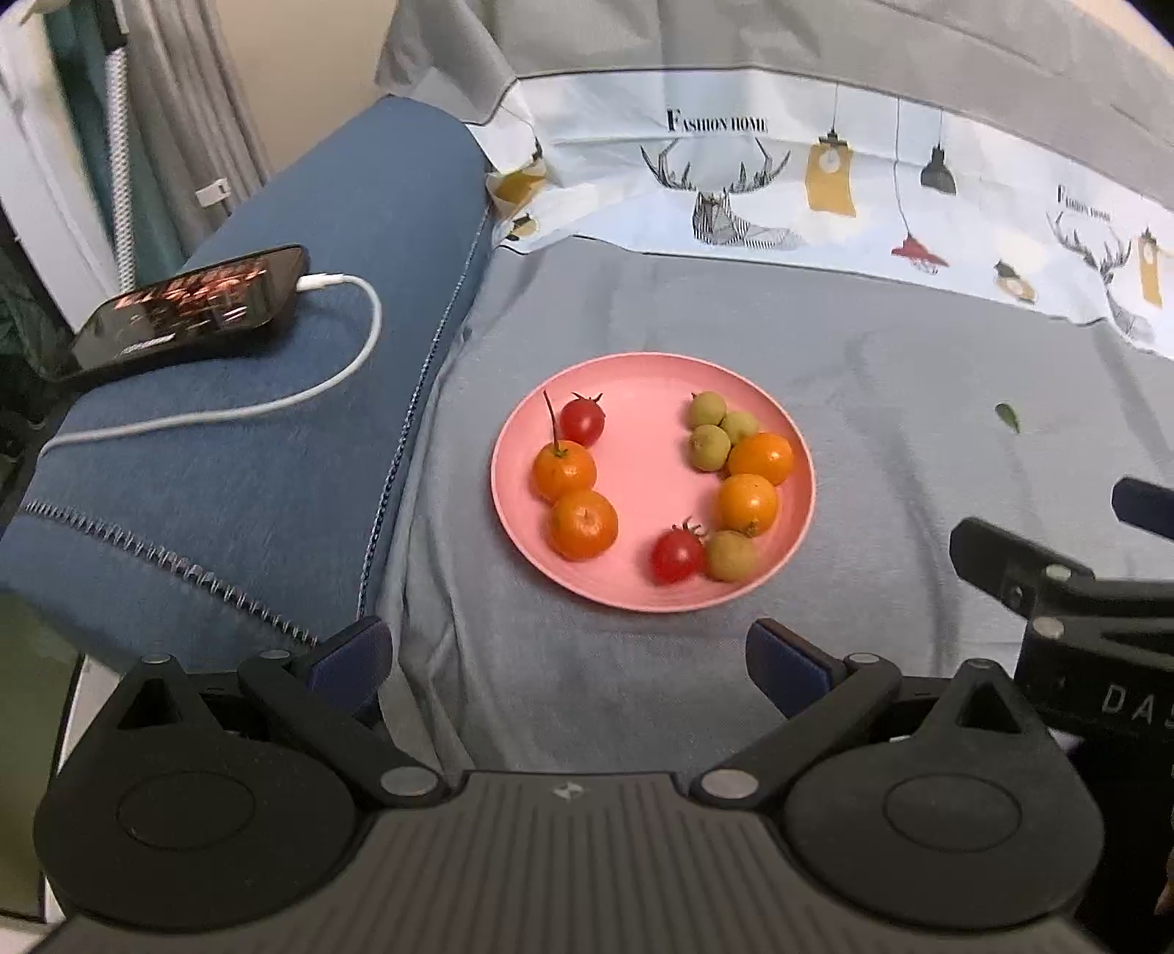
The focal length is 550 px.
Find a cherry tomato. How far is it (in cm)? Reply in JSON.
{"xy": [582, 419], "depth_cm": 35.8}
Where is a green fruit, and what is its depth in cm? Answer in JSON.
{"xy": [731, 556], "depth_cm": 28.9}
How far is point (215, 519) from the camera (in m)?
0.189
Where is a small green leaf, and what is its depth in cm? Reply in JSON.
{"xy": [1007, 417], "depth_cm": 36.5}
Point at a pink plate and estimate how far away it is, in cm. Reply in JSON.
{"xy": [646, 470], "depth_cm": 35.2}
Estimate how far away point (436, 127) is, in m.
0.460
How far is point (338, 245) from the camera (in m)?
0.302
